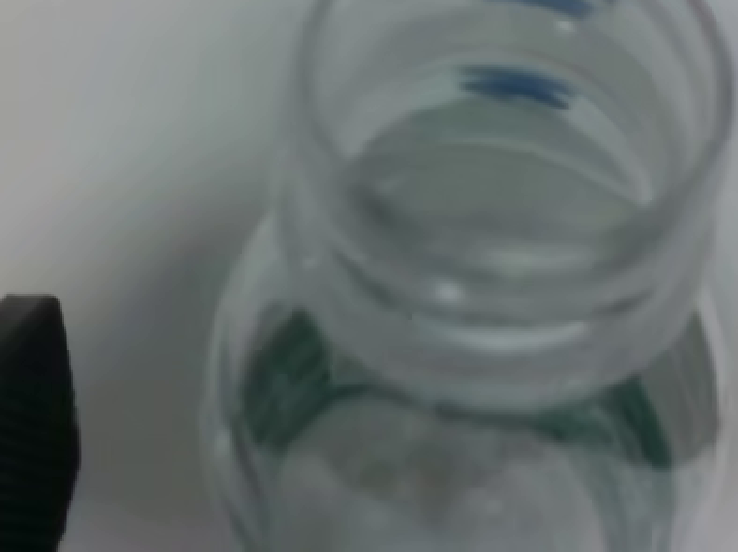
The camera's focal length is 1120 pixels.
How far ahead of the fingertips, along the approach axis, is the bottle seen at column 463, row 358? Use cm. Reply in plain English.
Counting only the direction the gripper points, the bottle seen at column 463, row 358 is ahead of the jaw tips by 9.4 cm.

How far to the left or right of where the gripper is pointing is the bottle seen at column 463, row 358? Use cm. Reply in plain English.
Compared with the fingertips, the bottle seen at column 463, row 358 sits off to the side by 0.7 cm to the right.

